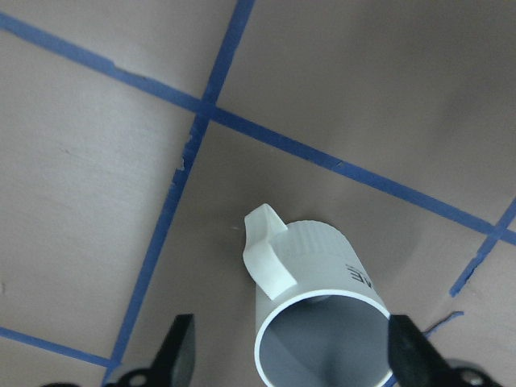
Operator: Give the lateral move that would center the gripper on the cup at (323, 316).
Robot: Right: 3.6 cm.
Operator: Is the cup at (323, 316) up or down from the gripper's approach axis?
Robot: Down.
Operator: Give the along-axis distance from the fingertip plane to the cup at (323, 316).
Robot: 12.5 cm.
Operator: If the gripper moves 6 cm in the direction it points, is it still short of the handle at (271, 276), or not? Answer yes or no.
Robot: No.
